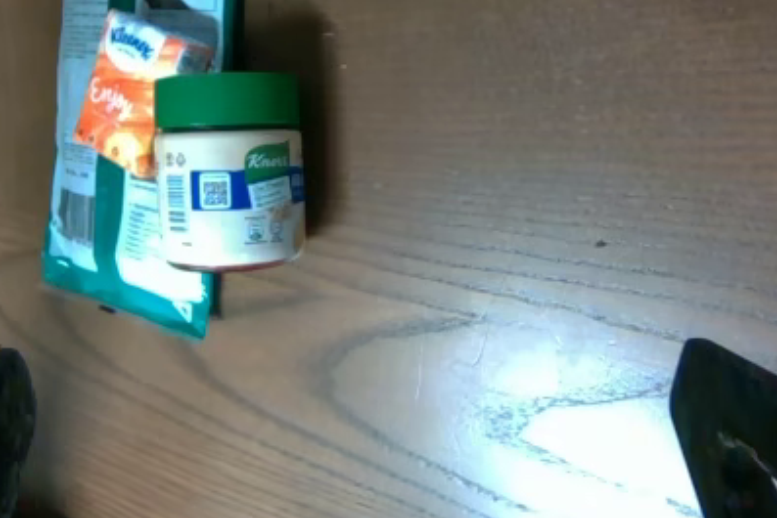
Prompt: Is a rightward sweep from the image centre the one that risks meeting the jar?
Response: no

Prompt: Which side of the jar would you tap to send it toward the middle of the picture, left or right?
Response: left

